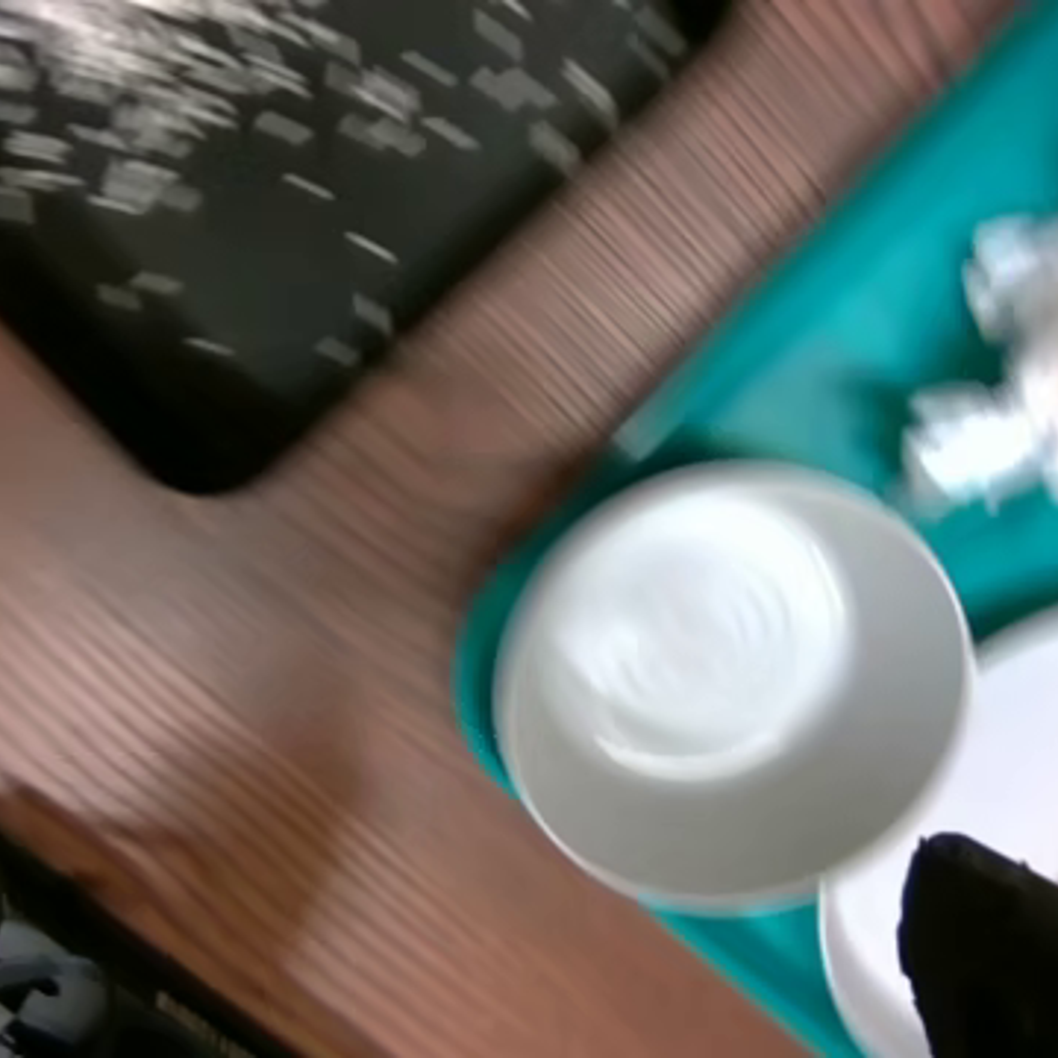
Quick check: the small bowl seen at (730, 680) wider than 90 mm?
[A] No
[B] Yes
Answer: B
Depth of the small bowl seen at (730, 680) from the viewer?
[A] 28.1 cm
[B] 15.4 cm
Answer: A
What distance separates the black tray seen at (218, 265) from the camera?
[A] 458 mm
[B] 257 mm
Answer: B
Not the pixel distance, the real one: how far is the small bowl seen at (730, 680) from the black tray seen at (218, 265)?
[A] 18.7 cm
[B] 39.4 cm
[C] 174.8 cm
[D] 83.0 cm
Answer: A
